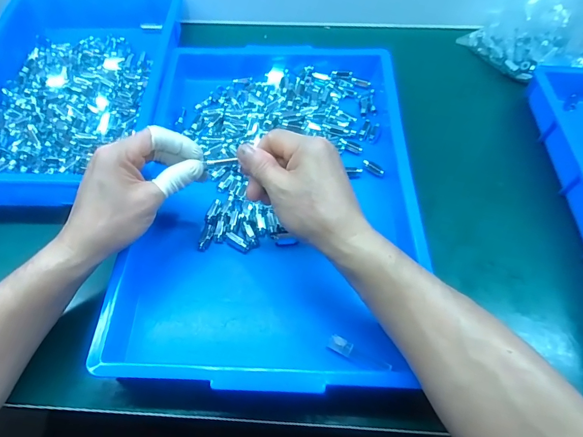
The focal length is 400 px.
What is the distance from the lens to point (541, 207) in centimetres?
46.0

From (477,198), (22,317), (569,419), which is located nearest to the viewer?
(569,419)

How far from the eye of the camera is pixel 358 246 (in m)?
0.295

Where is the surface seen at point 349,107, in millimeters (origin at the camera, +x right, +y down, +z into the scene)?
(72, -144, 521)

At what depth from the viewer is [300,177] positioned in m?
0.318

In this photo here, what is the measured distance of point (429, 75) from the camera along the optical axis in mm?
591

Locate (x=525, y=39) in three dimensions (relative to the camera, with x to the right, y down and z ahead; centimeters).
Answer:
(31.5, -24.3, 56.6)

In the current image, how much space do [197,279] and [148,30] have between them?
0.429 meters

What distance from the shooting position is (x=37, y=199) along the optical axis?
43.3 cm

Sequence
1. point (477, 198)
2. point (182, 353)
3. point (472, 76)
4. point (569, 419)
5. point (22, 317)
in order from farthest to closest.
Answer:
point (472, 76) → point (477, 198) → point (182, 353) → point (22, 317) → point (569, 419)

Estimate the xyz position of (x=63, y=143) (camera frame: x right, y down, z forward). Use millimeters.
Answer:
(-277, -91, 458)

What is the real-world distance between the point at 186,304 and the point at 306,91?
1.016 ft

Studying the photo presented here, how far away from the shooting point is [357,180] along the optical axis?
1.518ft

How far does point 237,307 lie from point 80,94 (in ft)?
1.169

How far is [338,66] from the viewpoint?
0.538 m

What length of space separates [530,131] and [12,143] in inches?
25.10

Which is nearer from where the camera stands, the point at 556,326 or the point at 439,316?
the point at 439,316

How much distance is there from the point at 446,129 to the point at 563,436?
0.389 m

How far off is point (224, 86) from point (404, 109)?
0.814ft

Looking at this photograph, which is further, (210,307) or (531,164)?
(531,164)

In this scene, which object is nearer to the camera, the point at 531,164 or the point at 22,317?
the point at 22,317

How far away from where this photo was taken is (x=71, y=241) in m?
0.304

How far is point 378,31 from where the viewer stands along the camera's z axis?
62.4 centimetres
